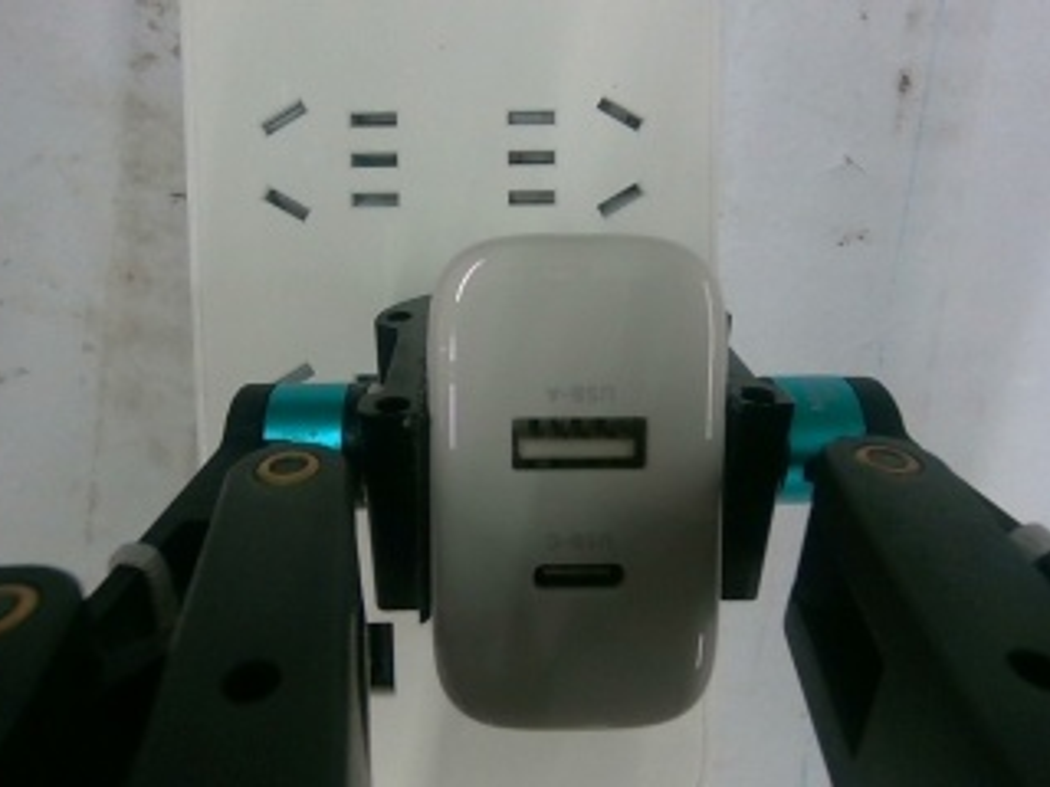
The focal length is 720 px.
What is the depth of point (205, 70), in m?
0.113
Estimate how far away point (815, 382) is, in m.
0.081
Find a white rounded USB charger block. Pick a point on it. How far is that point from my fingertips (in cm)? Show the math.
Where the fingertips would meet: at (544, 434), depth ~ 11.2 cm
White rounded USB charger block: at (575, 477), depth ~ 7.2 cm
Ahead = object depth - fingertip depth = 7.2 - 11.2 = -4.0 cm
Right of the fingertips ~ 0.0 cm
Down from the fingertips ~ 0.2 cm
Total distance = sqrt(ahead**2 + right**2 + down**2) = sqrt((-4.0)**2 + 0.0**2 + 0.2**2) = 4.0 cm
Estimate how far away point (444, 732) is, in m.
0.121
